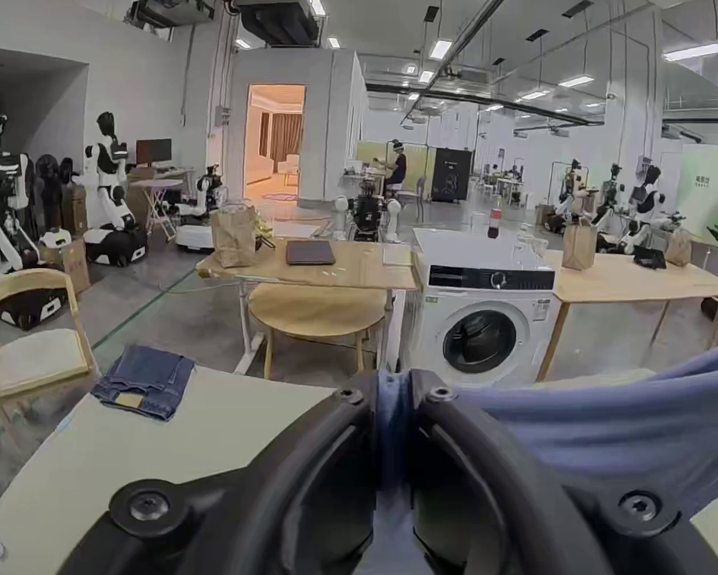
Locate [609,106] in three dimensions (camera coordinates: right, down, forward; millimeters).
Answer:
(4915, -3352, 4472)

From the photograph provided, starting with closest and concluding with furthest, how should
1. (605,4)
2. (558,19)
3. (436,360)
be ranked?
(436,360) < (605,4) < (558,19)

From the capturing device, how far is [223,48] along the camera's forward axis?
4.456 m

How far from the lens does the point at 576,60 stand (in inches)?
196.93

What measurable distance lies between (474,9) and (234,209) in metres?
7.942

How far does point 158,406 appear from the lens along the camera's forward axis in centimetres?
76.1

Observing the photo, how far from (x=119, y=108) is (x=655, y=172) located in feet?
24.125

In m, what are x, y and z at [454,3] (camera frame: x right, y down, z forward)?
(2.078, -6.342, 5.275)

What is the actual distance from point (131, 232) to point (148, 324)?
1.405 m

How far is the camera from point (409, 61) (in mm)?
6644

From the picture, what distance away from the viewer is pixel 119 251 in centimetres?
275.2

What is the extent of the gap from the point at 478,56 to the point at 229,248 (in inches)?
334.27

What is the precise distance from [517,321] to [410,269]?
0.539 metres

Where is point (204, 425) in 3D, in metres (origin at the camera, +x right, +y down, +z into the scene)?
(-0.405, 0.373, 0.775)

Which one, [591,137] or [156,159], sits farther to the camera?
[591,137]

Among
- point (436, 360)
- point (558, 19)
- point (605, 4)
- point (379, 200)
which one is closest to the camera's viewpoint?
point (436, 360)

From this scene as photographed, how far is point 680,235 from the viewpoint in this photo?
5.238 feet

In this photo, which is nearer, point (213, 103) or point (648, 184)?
point (648, 184)

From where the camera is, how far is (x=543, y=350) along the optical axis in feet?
4.762

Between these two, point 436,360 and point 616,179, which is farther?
point 616,179

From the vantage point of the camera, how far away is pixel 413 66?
6695 mm

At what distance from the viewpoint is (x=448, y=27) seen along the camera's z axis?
6116 millimetres

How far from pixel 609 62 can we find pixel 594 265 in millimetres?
6114
